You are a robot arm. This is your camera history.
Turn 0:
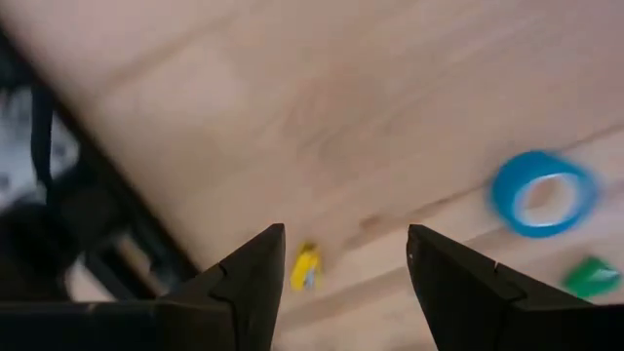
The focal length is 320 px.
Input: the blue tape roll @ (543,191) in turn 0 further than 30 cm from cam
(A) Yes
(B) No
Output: (B)
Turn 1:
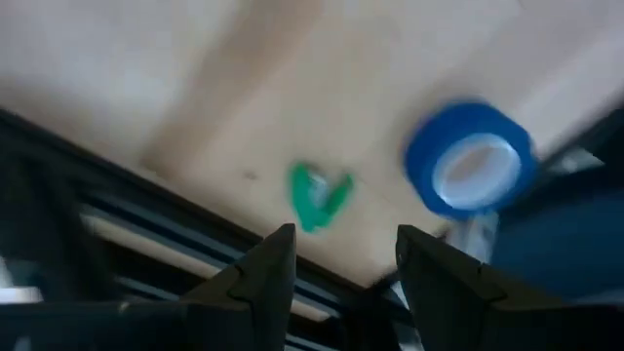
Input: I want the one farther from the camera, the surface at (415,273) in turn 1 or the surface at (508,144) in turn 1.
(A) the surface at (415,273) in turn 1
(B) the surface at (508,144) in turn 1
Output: (B)
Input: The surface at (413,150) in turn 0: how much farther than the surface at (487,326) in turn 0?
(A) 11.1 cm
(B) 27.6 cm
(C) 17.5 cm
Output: (C)
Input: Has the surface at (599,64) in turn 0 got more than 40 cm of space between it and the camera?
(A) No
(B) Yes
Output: (A)
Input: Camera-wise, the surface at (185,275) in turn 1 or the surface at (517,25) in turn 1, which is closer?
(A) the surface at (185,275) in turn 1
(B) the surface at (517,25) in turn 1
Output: (B)
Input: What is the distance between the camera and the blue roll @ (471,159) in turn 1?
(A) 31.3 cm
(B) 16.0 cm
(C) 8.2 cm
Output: (B)
